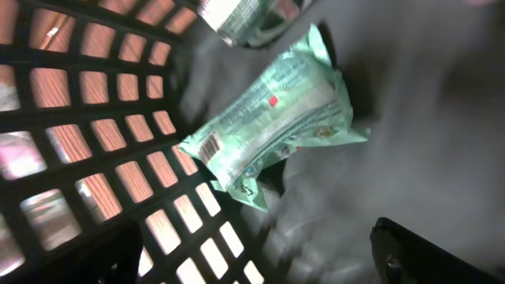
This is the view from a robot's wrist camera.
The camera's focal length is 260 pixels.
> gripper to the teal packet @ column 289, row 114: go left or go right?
right
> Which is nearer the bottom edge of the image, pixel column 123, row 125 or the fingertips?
the fingertips
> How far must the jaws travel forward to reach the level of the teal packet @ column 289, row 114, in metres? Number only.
0.070
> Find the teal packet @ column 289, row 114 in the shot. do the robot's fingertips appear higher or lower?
lower
